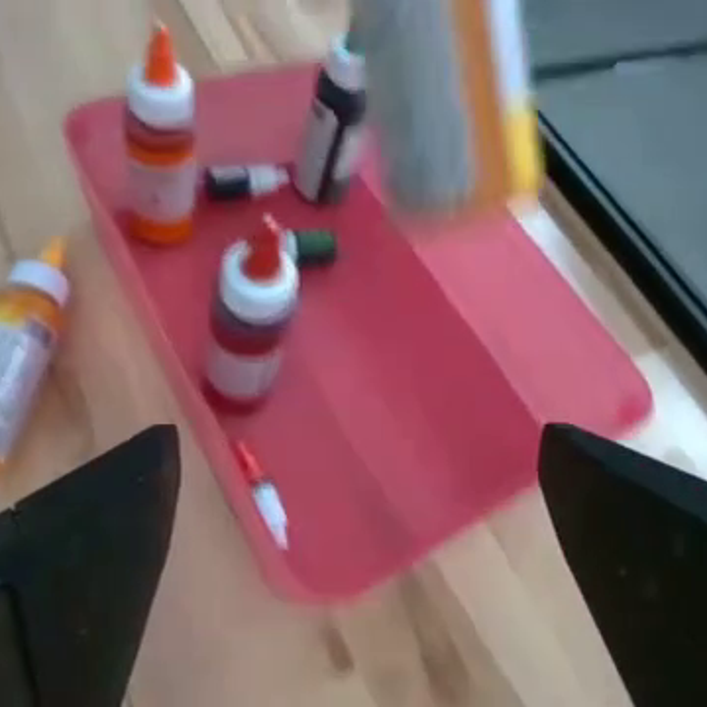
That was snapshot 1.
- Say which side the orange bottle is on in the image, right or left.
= left
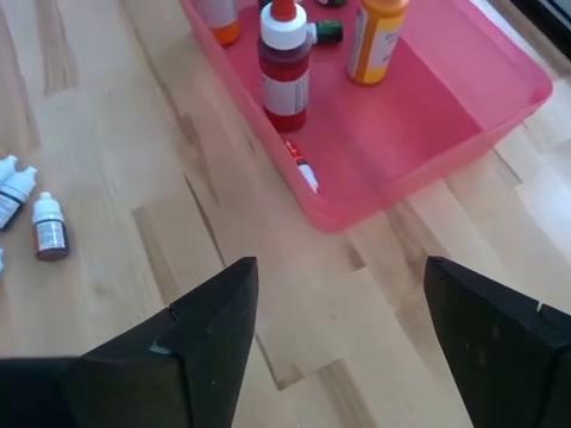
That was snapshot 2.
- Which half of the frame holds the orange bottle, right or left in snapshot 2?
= right
